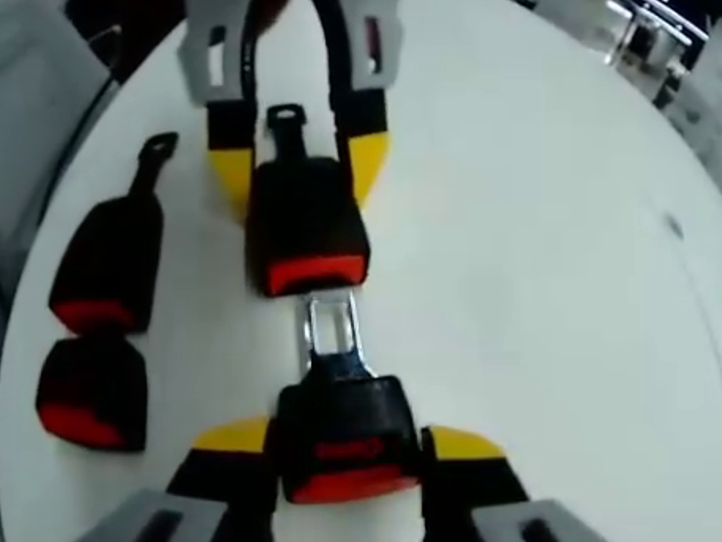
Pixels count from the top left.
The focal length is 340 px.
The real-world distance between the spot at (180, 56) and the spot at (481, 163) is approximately 21 cm.
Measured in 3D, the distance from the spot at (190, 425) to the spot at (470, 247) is 17 cm.
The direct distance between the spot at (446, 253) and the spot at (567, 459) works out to 13 cm.
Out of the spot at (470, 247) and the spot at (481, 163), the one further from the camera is the spot at (481, 163).
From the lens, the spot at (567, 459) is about 13 cm away.
